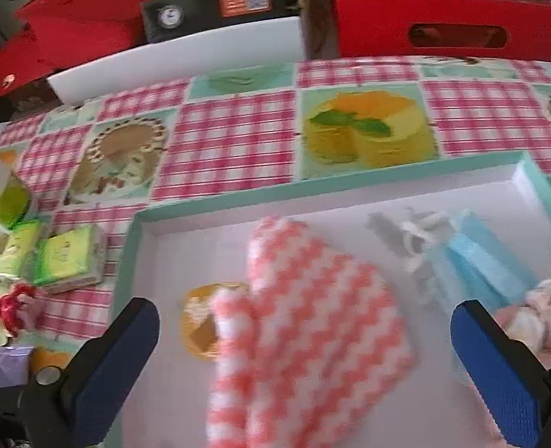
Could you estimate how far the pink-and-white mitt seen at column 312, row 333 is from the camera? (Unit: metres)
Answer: Measured from the camera, the pink-and-white mitt seen at column 312, row 333 is 0.168 m away.
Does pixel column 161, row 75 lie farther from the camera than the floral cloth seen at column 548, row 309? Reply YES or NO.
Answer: YES
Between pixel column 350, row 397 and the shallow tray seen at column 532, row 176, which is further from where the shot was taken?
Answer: From the camera's viewpoint, the farther of the shallow tray seen at column 532, row 176 and pixel column 350, row 397 is the shallow tray seen at column 532, row 176.
